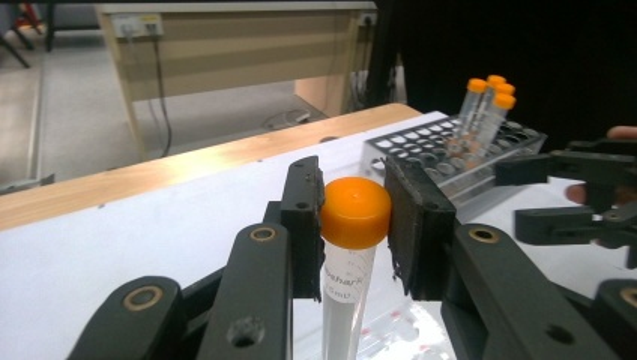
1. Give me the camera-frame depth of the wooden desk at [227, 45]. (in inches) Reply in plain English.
The camera is separated from the wooden desk at [227, 45] by 58.3 in.
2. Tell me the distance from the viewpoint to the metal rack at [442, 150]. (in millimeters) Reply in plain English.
The metal rack at [442, 150] has a depth from the camera of 381 mm.
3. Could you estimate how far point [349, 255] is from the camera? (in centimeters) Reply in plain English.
Seen from the camera, point [349, 255] lies at a depth of 9.7 cm.
